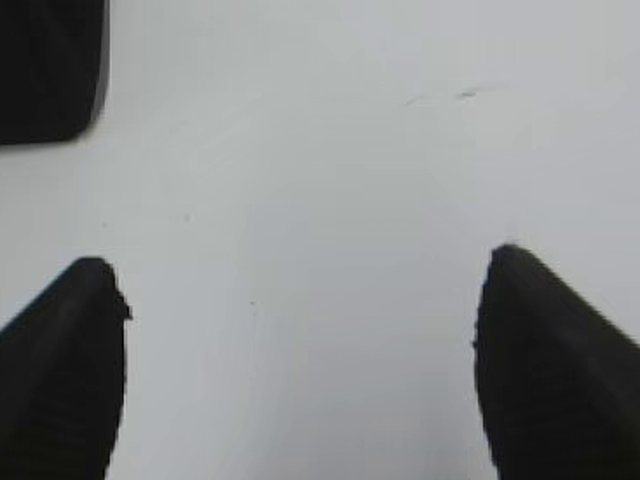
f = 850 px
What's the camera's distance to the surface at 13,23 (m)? 0.343m
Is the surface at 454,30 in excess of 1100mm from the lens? no
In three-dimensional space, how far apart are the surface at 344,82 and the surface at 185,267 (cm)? 12.2cm
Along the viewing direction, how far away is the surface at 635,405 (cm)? 8.3cm
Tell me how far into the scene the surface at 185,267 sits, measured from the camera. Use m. 0.374m
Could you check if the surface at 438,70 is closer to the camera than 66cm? yes
